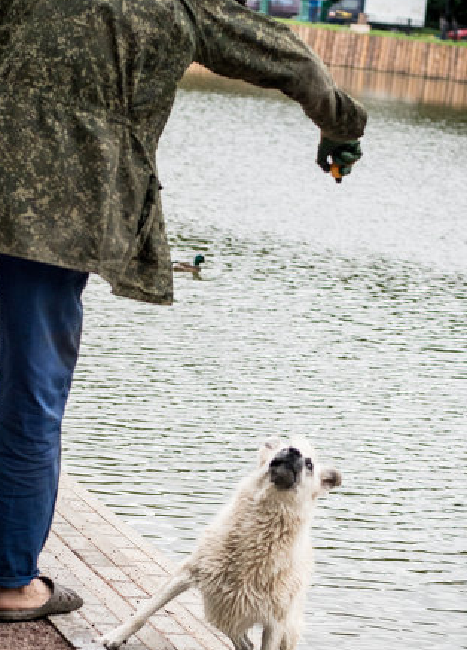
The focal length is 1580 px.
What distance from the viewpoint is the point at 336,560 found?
7991 millimetres

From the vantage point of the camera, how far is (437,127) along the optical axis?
38121 mm

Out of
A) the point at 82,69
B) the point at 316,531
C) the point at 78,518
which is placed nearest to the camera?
the point at 82,69

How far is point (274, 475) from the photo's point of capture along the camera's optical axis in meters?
5.20

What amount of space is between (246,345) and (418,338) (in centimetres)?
189

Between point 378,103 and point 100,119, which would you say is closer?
point 100,119

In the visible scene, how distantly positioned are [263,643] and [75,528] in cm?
170

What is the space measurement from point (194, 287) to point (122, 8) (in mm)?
10515

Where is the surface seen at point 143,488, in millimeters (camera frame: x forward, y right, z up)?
(8610, -492, -895)

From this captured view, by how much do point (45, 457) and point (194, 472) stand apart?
4315mm

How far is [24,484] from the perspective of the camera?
4.73 metres

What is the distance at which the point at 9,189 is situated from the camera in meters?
4.49

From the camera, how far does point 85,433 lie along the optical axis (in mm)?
9608

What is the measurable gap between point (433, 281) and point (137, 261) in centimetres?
1262

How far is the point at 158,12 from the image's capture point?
4481mm

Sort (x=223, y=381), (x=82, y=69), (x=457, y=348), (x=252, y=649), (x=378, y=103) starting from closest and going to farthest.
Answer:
1. (x=82, y=69)
2. (x=252, y=649)
3. (x=223, y=381)
4. (x=457, y=348)
5. (x=378, y=103)

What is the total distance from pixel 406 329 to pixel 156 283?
9.61 meters

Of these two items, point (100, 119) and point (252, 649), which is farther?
point (252, 649)

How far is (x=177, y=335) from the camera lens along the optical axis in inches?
506

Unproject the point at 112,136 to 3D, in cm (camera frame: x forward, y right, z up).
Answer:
(453, -35, 54)

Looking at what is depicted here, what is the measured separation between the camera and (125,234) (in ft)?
15.1

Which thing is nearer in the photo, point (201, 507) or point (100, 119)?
point (100, 119)

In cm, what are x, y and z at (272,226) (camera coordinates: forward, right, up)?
(1952, 48, 121)
